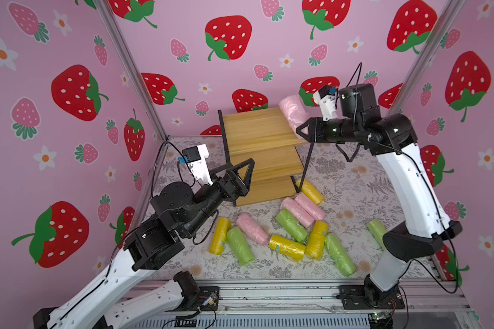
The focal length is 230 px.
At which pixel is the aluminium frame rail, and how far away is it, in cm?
(244, 304), 74.6 cm
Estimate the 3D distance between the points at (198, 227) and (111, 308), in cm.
20.8
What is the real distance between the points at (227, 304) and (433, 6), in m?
1.244
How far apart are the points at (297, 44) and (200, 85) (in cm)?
45.9
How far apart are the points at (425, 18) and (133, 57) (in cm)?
113.1
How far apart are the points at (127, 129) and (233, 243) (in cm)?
63.5
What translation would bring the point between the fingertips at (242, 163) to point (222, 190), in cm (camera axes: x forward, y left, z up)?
-8.3, 3.5, -5.6
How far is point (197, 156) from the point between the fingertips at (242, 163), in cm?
12.2
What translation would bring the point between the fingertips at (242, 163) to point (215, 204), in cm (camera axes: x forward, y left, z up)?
-8.1, 5.0, -8.6
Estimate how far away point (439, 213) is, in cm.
43.3
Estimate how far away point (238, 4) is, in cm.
80.3
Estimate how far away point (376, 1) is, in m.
0.789
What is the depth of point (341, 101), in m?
0.493
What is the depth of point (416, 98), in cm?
98.6
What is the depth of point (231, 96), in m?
1.090
